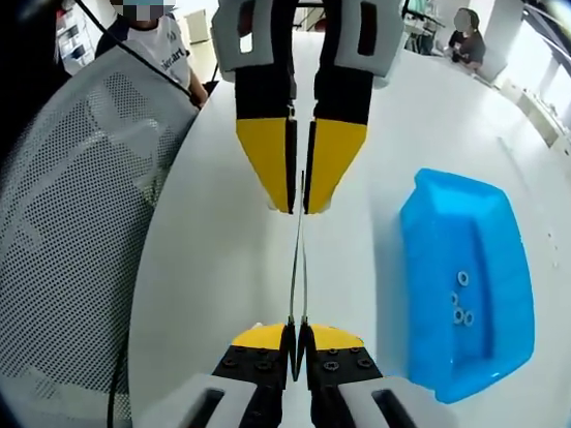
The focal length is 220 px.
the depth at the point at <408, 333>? 13.2 cm
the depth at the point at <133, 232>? 19.5 cm
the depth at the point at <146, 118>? 20.6 cm
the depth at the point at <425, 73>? 39.2 cm
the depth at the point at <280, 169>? 9.2 cm
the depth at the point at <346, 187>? 20.0 cm
